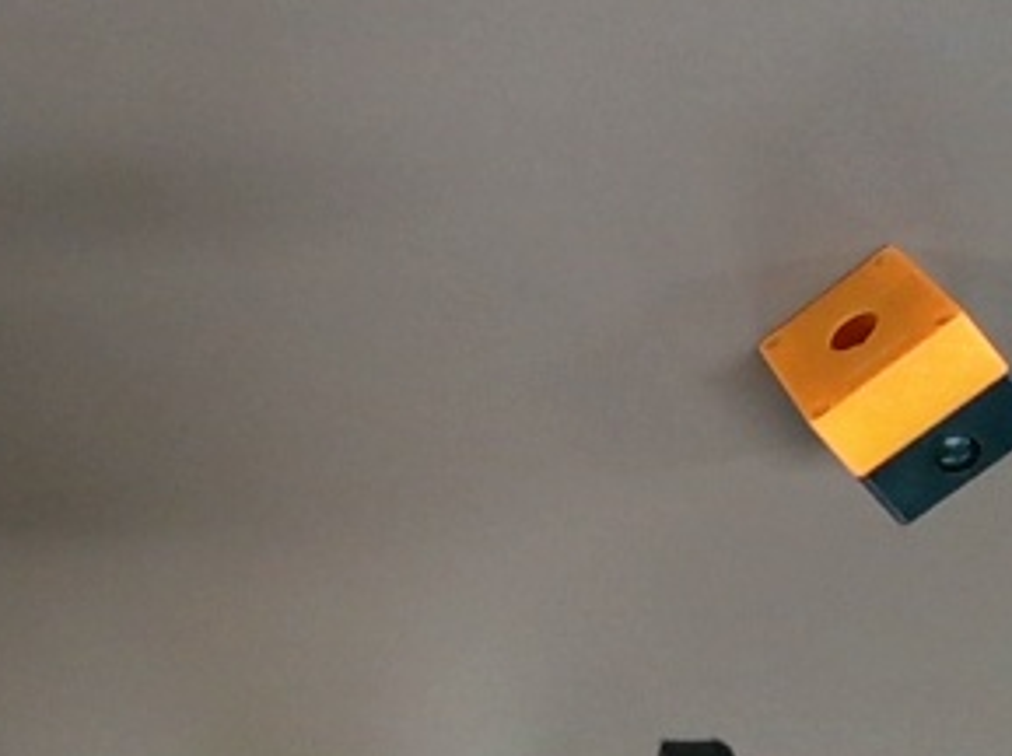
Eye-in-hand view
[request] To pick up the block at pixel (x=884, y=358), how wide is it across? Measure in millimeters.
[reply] 72 mm
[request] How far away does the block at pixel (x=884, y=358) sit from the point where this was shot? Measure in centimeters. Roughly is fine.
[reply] 53 cm
